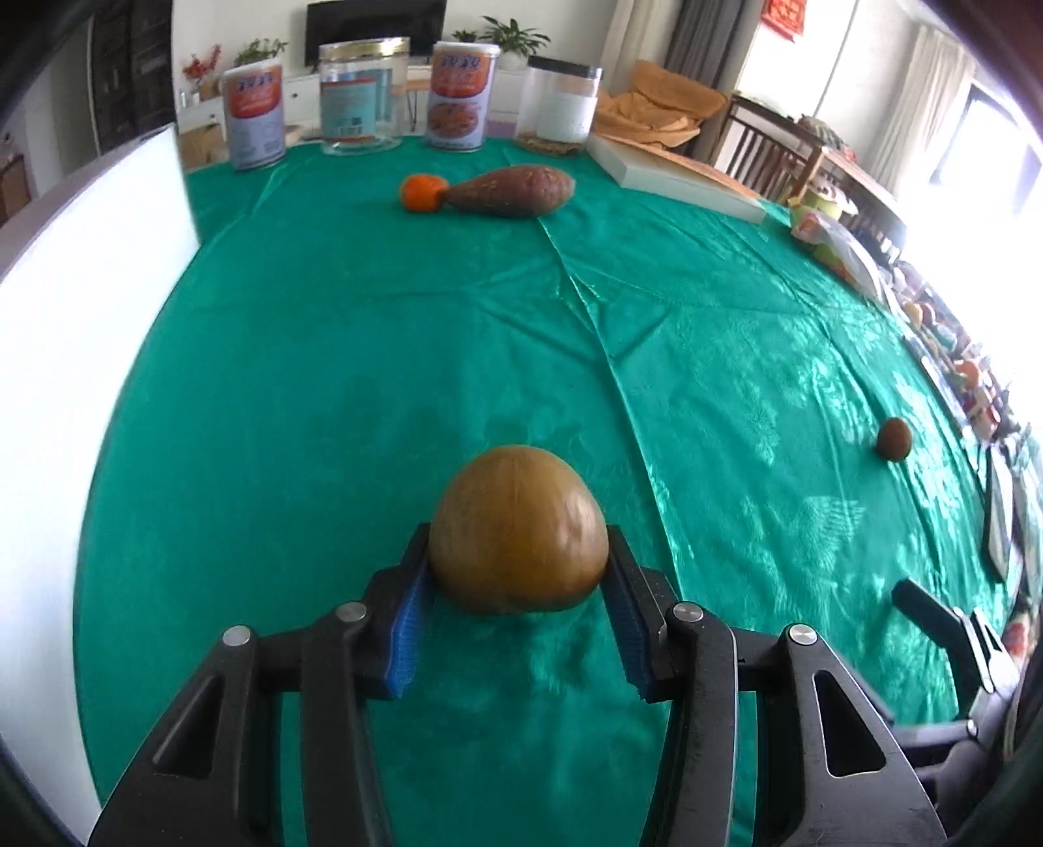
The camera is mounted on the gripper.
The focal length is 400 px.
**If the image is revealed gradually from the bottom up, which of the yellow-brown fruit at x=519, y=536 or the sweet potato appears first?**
the yellow-brown fruit

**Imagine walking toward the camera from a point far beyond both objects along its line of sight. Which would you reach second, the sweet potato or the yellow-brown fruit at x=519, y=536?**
the yellow-brown fruit

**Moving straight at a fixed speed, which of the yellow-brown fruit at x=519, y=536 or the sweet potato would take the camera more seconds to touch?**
the sweet potato

